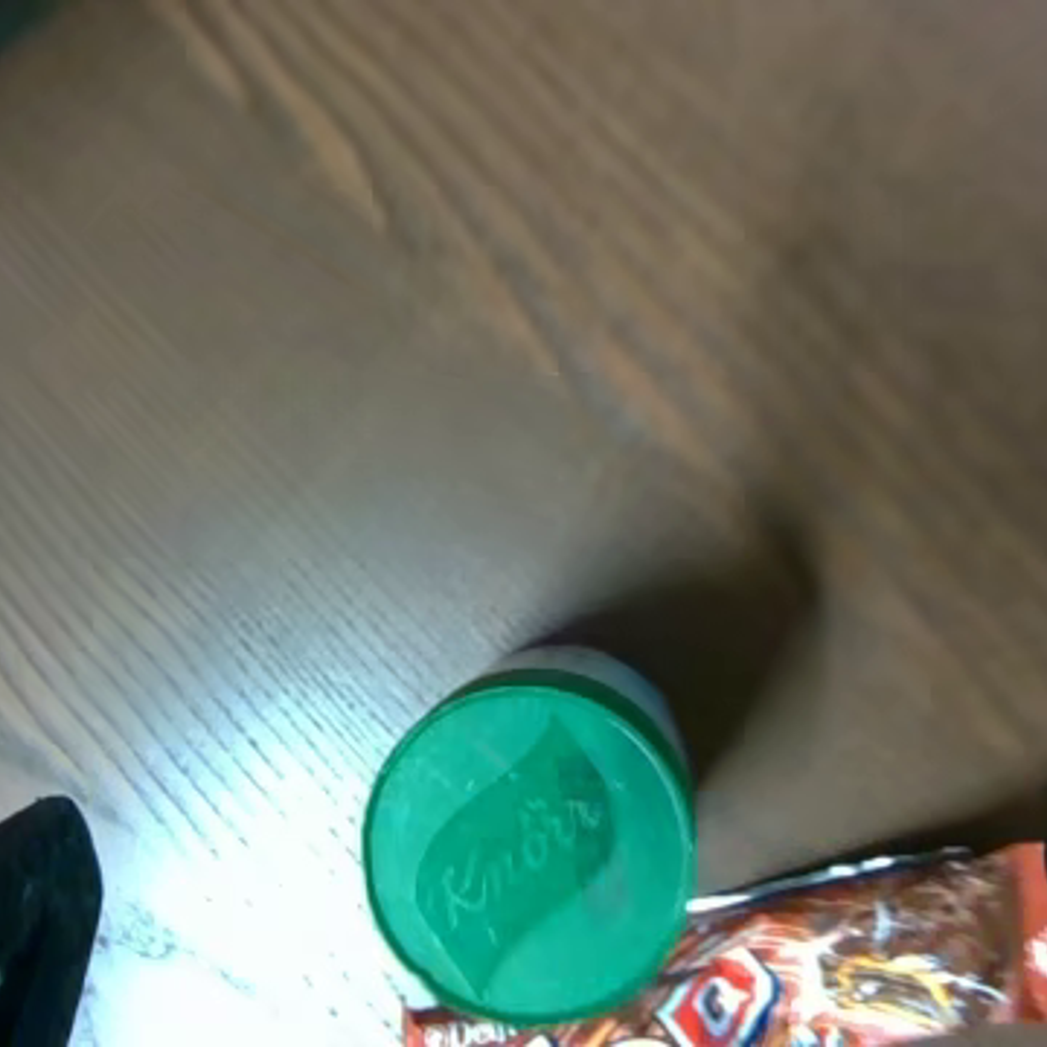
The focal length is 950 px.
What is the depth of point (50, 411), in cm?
28.6
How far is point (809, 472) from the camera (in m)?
0.26
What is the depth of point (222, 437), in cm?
27.9
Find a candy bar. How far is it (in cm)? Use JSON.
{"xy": [865, 955], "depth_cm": 23.0}
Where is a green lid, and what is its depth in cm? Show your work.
Pixel: (522, 853)
Edges: (364, 854), (694, 824)
Apparent size = √((694 − 364)² + (854 − 824)²) = 331 px
Real size ≈ 6.5 cm
Depth = focal length × real size / apparent size = 950 × 6.5 / 331 = 18.7 cm
